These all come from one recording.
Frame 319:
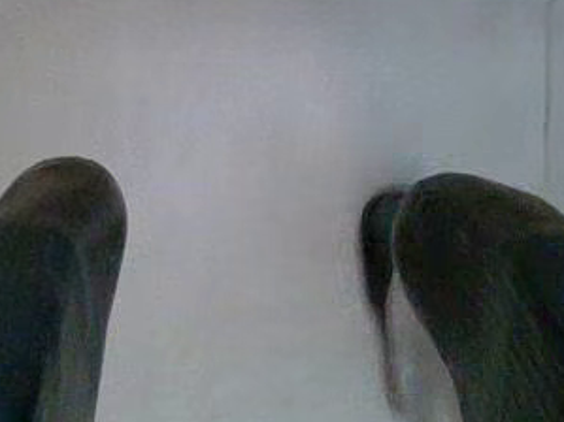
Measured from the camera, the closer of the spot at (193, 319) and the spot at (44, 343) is the spot at (44, 343).
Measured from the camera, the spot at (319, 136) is 658 millimeters away.
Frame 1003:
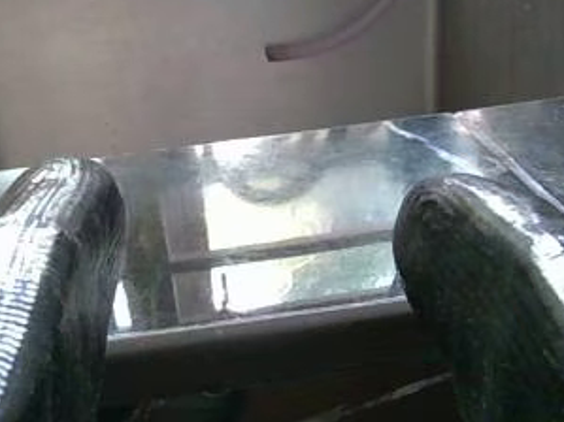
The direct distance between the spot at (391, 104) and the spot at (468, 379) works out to 563 millimeters.
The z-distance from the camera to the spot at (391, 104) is 637 millimeters.
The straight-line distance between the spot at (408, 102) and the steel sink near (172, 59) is 197 millimeters.
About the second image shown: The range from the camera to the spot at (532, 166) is 189 millimeters.
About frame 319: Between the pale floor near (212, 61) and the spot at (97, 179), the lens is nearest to the spot at (97, 179).
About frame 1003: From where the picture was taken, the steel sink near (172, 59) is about 591 millimeters away.
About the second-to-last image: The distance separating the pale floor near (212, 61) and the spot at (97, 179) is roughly 569 millimeters.
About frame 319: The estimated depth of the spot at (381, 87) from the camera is 653 millimeters.
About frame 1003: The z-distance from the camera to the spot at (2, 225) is 77 millimeters.
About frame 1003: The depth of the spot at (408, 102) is 638 millimeters.
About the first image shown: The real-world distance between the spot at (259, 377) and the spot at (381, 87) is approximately 275 millimeters.
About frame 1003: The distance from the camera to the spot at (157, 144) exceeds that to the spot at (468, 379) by 536 millimeters.
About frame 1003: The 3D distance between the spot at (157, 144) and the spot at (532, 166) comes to 467 millimeters.
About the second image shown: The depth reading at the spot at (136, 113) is 609 millimeters.
